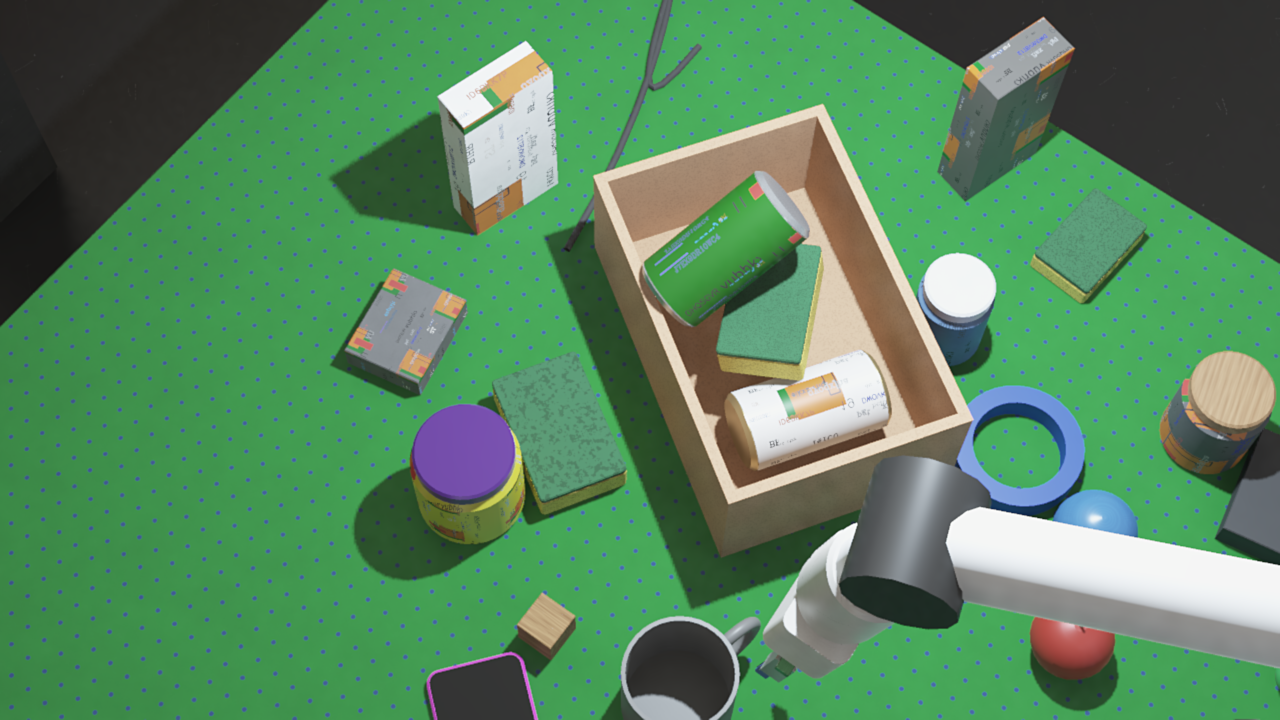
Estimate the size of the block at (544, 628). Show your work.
True span ≈ 3.8 cm
Opposite edges: (532, 645), (561, 606)
Span in pixels = √((561 − 532)² + (645 − 606)²) = 49 px
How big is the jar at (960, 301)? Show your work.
True span ≈ 7.5 cm
Opposite edges: (940, 258), (979, 340)
Span in pixels = √((979 − 940)² + (340 − 258)²) = 91 px
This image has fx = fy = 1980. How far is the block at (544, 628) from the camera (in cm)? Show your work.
Distance = focal length × true span ÷ span in pixels = 1980 × 3.8 ÷ 49 = 153.6 cm
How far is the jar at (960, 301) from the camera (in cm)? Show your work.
Distance = focal length × true span ÷ span in pixels = 1980 × 7.5 ÷ 91 = 163.2 cm
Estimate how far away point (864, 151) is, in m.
1.750
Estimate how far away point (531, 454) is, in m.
1.589
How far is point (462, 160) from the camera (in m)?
1.609
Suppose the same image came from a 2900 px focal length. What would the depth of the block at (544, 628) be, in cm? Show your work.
Distance = focal length × true span ÷ span in pixels = 2900 × 3.8 ÷ 49 = 224.9 cm
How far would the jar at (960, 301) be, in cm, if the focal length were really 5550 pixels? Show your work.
Distance = focal length × true span ÷ span in pixels = 5550 × 7.5 ÷ 91 = 457.4 cm
